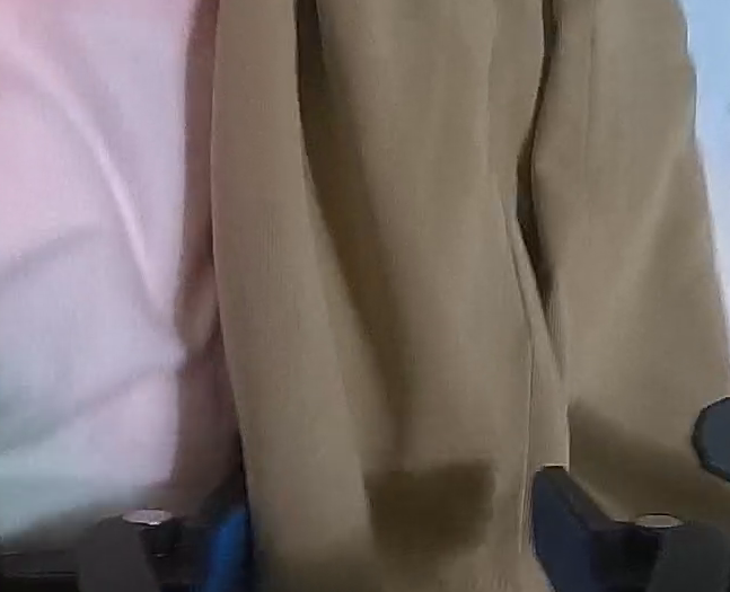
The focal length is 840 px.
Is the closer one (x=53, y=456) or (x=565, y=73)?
(x=53, y=456)

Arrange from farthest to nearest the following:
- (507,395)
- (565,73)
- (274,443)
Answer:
1. (565,73)
2. (507,395)
3. (274,443)

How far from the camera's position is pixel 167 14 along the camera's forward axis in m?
0.174

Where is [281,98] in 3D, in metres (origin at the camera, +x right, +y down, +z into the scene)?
(-0.017, -0.041, 0.170)

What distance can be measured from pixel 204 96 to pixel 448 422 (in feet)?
0.282

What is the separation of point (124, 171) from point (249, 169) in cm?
2.5

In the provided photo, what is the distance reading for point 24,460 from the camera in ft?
0.465

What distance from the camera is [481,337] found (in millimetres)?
181

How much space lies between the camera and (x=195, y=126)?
174mm

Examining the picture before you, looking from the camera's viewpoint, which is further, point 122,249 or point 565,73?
point 565,73

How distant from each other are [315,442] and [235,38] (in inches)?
3.44

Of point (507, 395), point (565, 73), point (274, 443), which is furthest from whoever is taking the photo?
point (565, 73)

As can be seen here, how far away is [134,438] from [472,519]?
0.068m

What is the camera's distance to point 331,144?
0.596 ft

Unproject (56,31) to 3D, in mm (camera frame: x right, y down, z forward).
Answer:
(-63, -53, 157)

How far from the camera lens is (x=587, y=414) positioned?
0.219 metres

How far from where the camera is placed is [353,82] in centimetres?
17.9

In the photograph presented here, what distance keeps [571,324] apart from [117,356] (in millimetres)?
118

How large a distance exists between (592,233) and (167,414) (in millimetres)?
134

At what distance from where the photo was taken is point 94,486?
149mm

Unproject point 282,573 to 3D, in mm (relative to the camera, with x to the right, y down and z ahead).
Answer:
(-15, 48, 141)

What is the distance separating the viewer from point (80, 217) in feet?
0.498
